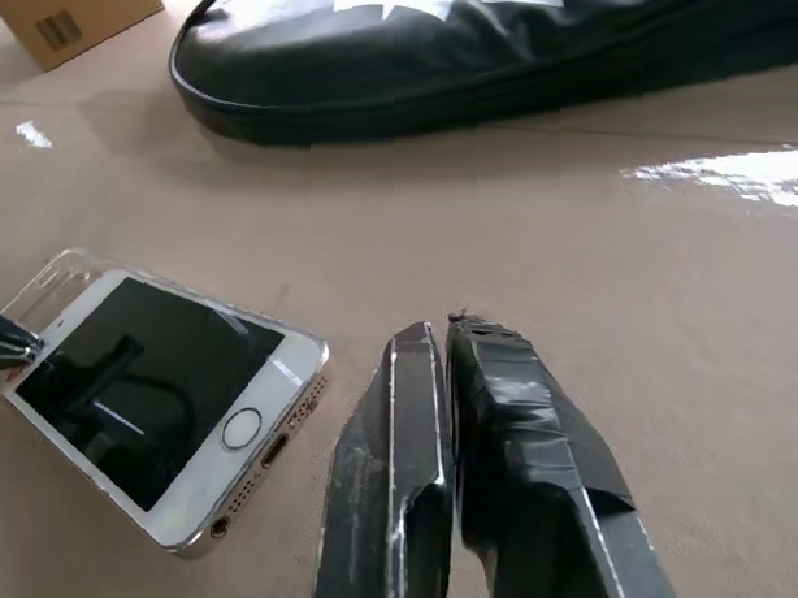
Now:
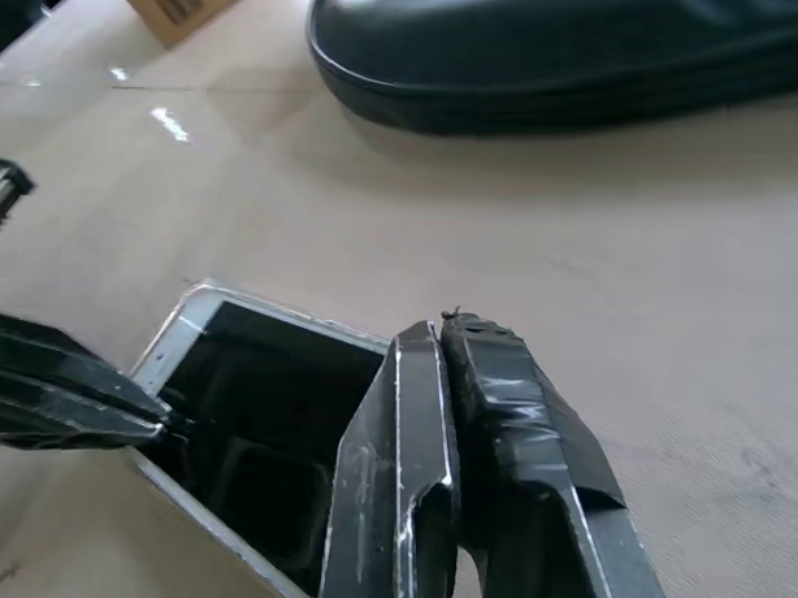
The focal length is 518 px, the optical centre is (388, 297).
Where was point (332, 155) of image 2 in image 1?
[185, 160]
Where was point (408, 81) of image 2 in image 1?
[243, 100]
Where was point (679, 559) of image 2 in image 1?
hidden
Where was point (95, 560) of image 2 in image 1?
out of view
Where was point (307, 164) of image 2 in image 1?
[164, 167]
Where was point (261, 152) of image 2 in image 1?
[125, 158]
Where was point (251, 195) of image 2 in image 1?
[113, 192]
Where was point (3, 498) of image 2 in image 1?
out of view
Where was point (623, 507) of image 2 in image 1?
on the gripper
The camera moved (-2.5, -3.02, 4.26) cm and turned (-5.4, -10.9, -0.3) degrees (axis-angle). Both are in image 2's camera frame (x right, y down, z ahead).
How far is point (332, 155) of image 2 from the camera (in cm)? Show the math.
Same point in image 1: (185, 160)
Lens distortion: small
Corrected for the turn = (185, 160) rotated by (5.4, 10.9, 0.3) degrees = (289, 114)
Parallax in x = 289 − 332 = -43 px
Pixels from centre = 289 − 388 = -99 px
Depth = (focal length × move right − pixels from centre × move ahead) / parallax = (518 × (-2.5) − (-99) × 4.26) / (-43) = (-1295 − (-421.74)) / (-43) = -873.26 / (-43) = 20.3 cm
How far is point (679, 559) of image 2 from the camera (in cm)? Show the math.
Same point in image 1: hidden, so can't triangulate
Depth ≈ 8.9 cm
